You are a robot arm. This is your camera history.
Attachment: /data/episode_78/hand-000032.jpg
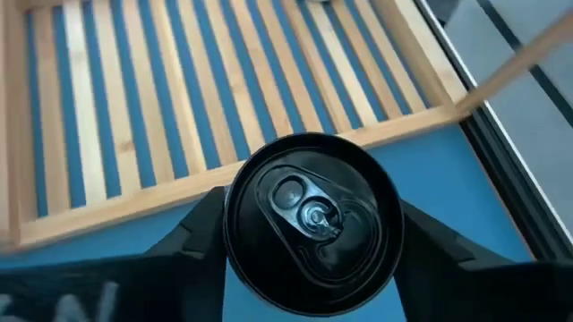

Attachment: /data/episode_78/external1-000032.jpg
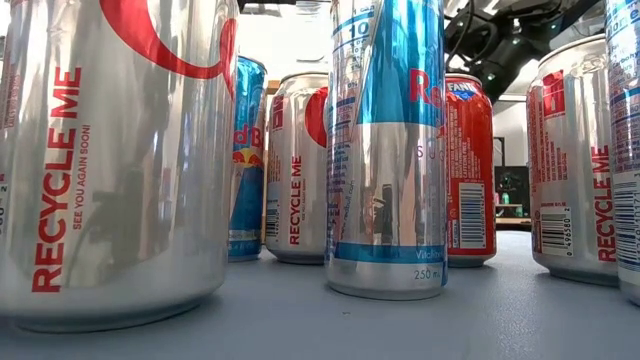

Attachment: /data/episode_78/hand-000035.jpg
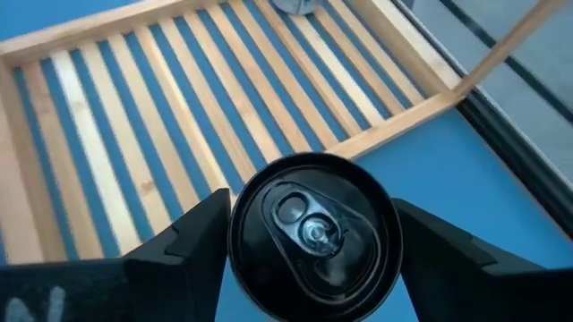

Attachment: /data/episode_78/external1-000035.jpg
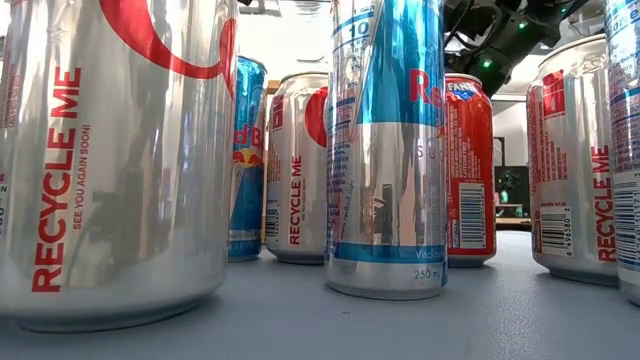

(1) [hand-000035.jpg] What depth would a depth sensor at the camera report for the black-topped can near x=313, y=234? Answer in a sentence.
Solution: The black-topped can near x=313, y=234 is at a depth of 9.2 cm.
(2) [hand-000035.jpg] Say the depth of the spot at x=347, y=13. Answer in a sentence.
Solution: The image puts the spot at x=347, y=13 at a depth of 33.3 cm.
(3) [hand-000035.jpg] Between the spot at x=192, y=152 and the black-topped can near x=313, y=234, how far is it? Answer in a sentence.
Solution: The Euclidean distance from the black-topped can near x=313, y=234 to the spot at x=192, y=152 measures 19.1 cm.
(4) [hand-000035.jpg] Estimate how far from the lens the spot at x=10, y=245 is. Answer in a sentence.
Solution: The estimated depth of the spot at x=10, y=245 from the camera is 19.4 cm.
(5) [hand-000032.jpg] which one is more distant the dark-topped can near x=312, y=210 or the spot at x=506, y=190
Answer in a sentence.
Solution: Comparing the dark-topped can near x=312, y=210 with the spot at x=506, y=190, the object at greater depth is the spot at x=506, y=190.
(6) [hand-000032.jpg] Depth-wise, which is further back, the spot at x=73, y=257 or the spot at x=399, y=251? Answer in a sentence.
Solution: Of the spot at x=73, y=257 and the spot at x=399, y=251, the one sitting further away is the spot at x=73, y=257.
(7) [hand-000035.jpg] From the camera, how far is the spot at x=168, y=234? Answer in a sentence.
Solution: The camera sees the spot at x=168, y=234 at a depth of 6.7 cm.
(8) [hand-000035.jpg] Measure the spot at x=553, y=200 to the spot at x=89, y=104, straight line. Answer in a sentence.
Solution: Measured in 3D, the distance from the spot at x=553, y=200 to the spot at x=89, y=104 is 43.9 cm.
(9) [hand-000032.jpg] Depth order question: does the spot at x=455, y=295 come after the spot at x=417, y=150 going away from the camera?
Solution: no
